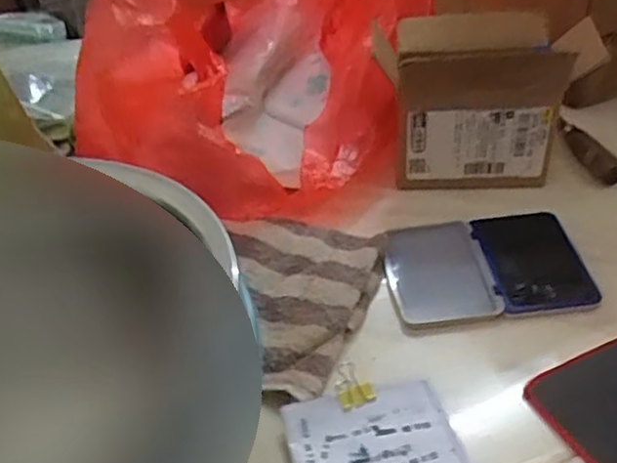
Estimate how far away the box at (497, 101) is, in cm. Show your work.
Edge pixels: (372, 55), (609, 55)
Physical span ≈ 22.9 cm
Apparent span = 609 - 372 = 237 px
Focal length ≈ 680 px
Depth = focal length · physical span / apparent span = 680 · 22.9 / 237 = 65.7 cm
